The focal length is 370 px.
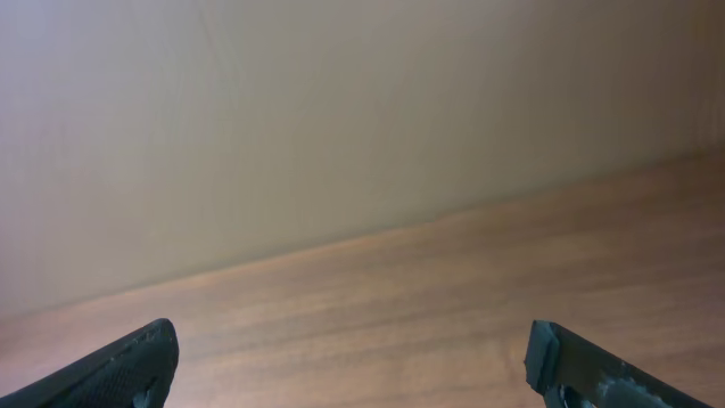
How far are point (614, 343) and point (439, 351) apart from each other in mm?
156

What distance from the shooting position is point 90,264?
70.9 cm

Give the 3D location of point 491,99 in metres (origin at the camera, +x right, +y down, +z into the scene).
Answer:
(0.200, -0.162, 0.574)

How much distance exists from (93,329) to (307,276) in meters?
0.39

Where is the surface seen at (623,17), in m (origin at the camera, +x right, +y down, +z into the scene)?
(0.372, -0.266, 0.525)

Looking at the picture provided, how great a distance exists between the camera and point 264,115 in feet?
1.94

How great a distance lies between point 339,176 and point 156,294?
1.332ft

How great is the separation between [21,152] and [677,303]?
0.94m

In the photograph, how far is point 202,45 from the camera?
1.796ft

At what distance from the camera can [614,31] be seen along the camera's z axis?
0.53m

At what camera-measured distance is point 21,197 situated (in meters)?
0.66

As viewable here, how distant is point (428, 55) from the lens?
550 millimetres

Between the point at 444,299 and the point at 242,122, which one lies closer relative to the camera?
the point at 444,299

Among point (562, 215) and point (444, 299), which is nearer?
point (444, 299)

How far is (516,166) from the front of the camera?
0.62 meters

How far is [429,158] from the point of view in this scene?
2.015 feet

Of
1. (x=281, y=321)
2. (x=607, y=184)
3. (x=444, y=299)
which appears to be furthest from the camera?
(x=607, y=184)

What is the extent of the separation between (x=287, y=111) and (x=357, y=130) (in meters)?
0.12

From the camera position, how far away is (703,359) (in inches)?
11.67

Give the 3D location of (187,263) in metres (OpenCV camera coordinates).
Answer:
(-0.337, 0.115, 0.704)

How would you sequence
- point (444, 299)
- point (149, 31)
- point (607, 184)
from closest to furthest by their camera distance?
1. point (444, 299)
2. point (149, 31)
3. point (607, 184)

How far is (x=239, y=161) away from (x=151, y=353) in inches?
22.61

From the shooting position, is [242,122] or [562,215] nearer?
[562,215]
